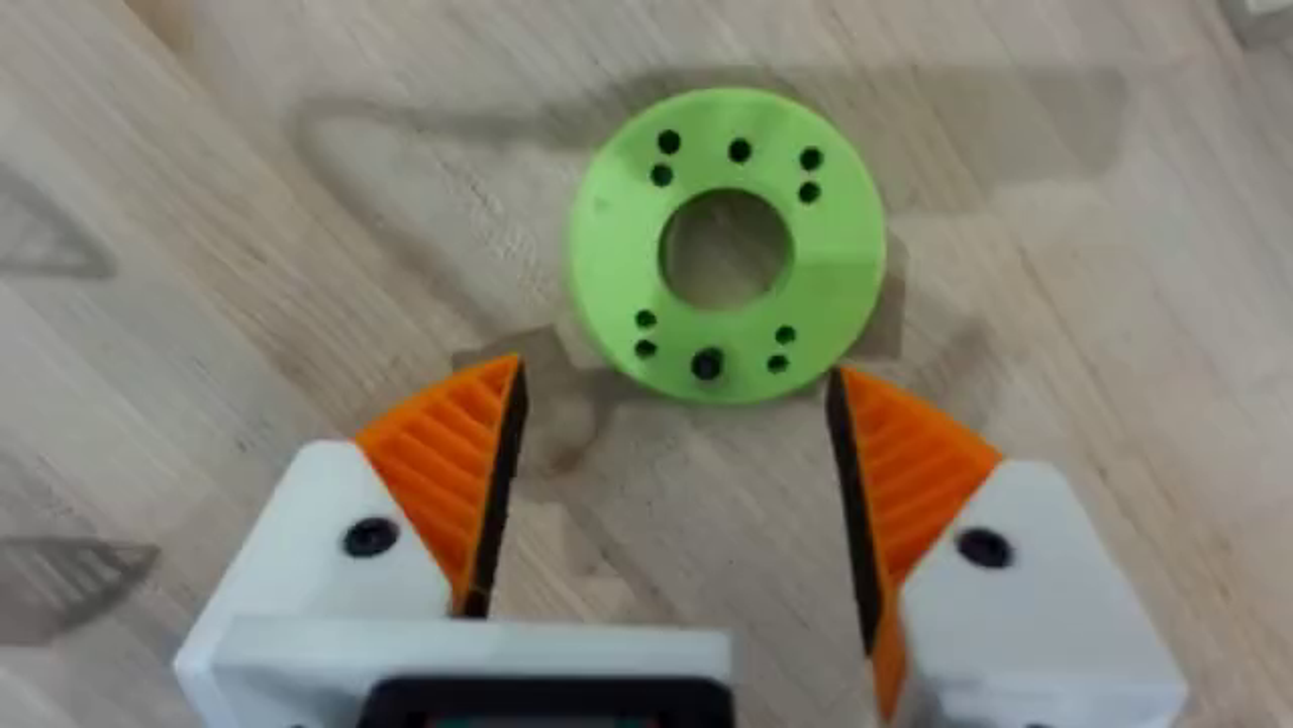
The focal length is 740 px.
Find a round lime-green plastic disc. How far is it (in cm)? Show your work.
Location: (657, 334)
Edge pixels: (570, 245), (883, 245)
Span in pixels = 883 - 570 = 313 px
Real span ≈ 8.7 cm
Distance = focal length * real span / span in pixels = 740 * 8.7 / 313 = 20.6 cm
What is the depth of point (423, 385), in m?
0.236
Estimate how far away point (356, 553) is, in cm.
14.7
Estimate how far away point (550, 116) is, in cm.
21.5
